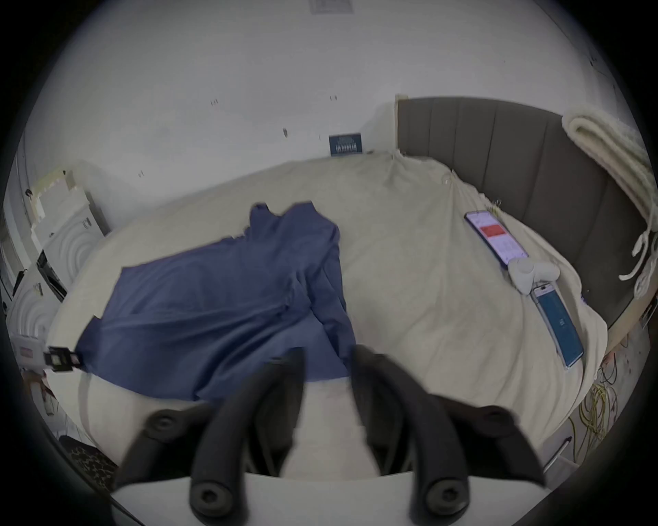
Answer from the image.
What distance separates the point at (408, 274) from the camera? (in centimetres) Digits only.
27.6
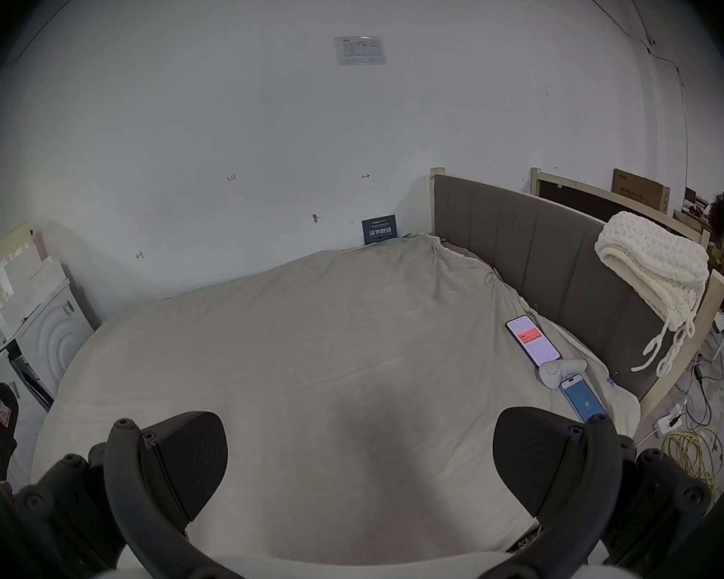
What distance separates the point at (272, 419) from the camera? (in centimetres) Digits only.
45.5
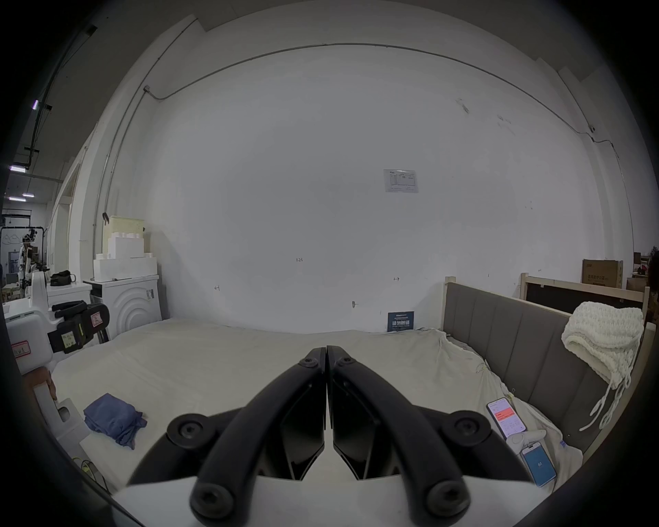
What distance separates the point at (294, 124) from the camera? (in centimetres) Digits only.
119.1
